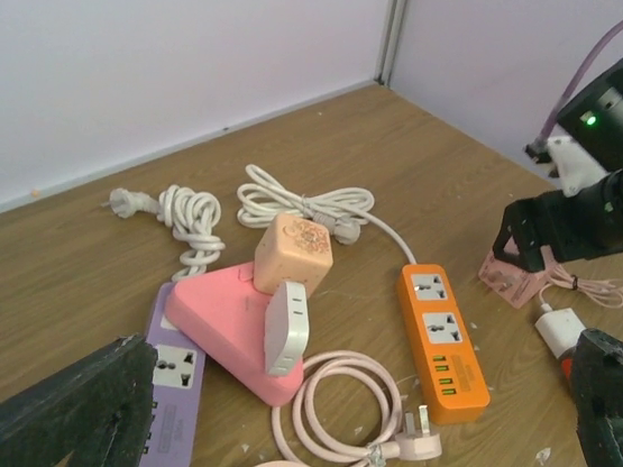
Prompt: To make space for a caption beside the orange power strip at pixel (455, 391), away from the white adapter at pixel (285, 316), should the image be padded on the left or right edge?
Response: Right.

Prompt: After turning this image 90 degrees to the left, is the orange power strip at pixel (455, 391) in the top or bottom half?
Response: Top.

